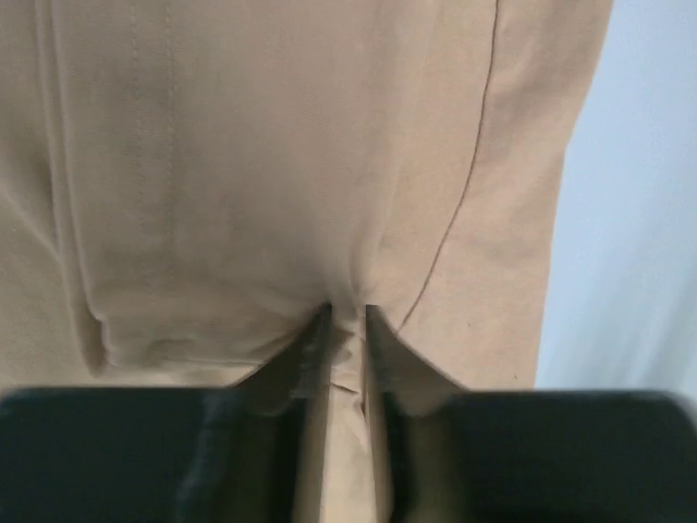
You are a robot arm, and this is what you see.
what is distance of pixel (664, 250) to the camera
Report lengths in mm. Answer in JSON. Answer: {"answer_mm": 253}
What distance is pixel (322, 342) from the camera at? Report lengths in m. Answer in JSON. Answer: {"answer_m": 0.109}
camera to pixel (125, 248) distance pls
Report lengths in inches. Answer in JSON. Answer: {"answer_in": 4.5}
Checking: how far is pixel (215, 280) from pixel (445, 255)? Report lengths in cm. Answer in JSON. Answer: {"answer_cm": 8.7}
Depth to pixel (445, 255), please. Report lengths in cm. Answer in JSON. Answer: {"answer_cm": 16.5}
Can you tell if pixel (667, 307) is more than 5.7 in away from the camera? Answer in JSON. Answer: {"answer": true}
